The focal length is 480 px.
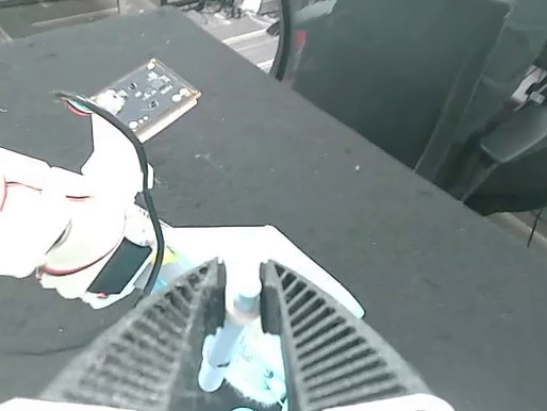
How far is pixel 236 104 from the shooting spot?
0.590 meters

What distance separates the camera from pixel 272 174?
52.3cm

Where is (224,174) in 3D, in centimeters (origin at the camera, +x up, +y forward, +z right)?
(3.3, 51.1, -5.3)

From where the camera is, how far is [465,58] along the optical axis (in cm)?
61.1

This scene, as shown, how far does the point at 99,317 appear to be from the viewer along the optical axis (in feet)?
1.272

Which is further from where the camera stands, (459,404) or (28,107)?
(28,107)

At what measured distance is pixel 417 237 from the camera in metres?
0.499

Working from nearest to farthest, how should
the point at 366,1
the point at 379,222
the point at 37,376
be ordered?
the point at 37,376, the point at 379,222, the point at 366,1

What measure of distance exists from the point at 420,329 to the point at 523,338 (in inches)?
3.78

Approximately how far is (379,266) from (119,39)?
1.478 feet

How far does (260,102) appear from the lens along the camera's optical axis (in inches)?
23.58

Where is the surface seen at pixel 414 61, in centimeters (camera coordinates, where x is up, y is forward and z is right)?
(20.0, 66.5, 19.5)

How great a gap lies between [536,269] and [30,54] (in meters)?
0.628

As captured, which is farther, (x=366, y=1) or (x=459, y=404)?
(x=366, y=1)

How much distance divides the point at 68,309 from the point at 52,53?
0.362 m

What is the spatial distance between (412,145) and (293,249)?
35.8cm

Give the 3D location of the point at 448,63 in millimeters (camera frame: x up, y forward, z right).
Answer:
(186, 629, 229)

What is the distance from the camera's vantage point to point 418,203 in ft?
1.737

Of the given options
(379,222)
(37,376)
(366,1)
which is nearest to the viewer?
(37,376)

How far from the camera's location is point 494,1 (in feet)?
1.829

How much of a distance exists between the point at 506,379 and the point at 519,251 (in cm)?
14.9

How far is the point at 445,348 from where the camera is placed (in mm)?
424
